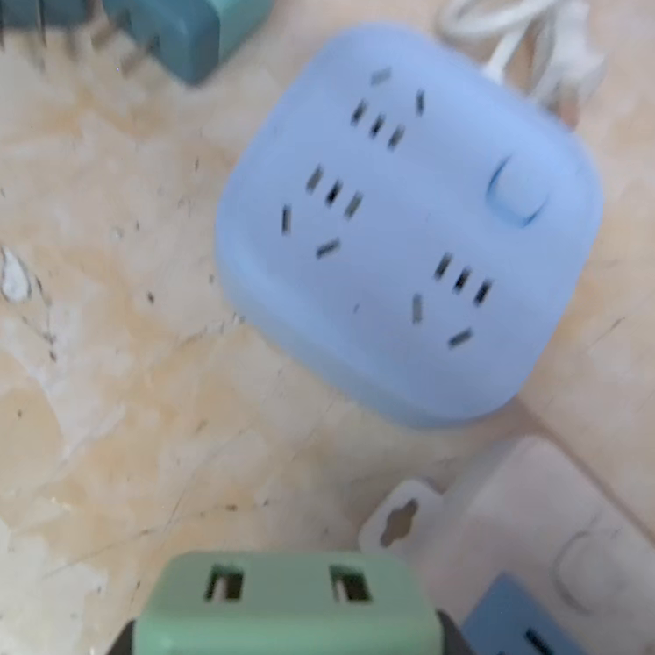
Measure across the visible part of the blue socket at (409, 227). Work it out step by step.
Physical size ≈ 9.7 cm
Opposite edges: (260, 128), (556, 325)
Size in the image = √((556 - 260)² + (325 - 128)²) = 356 px
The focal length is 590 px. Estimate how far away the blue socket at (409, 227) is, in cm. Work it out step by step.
Depth = focal length × physical size / size in the image = 590 × 9.7 / 356 = 16.1 cm
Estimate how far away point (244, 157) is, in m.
0.165
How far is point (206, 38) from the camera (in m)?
0.186
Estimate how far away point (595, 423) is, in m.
0.188
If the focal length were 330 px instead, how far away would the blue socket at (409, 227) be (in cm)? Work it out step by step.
Depth = focal length × physical size / size in the image = 330 × 9.7 / 356 = 9.0 cm
